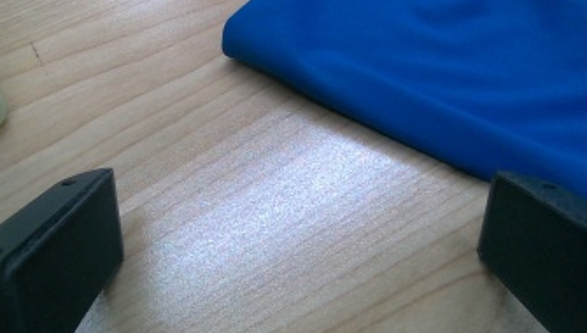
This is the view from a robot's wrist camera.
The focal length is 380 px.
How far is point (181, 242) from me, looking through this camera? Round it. About 10 cm from the camera.
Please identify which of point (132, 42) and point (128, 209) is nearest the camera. Pretty sure it's point (128, 209).
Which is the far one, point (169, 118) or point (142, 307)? Point (169, 118) is farther.
